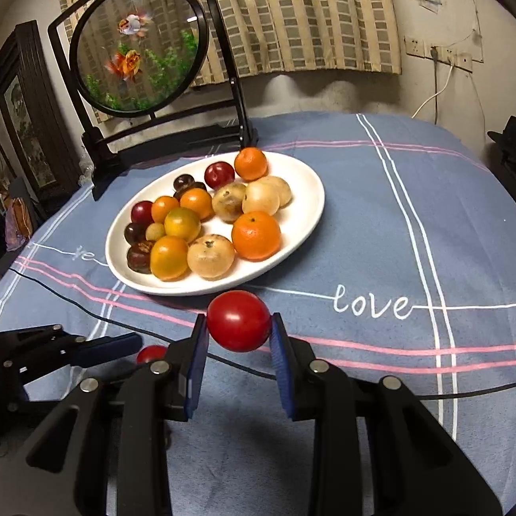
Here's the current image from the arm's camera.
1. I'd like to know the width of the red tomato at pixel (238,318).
about 30 millimetres
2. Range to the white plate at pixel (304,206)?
about 248 millimetres
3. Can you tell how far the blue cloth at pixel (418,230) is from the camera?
about 192 millimetres
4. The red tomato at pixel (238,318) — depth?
about 103 millimetres
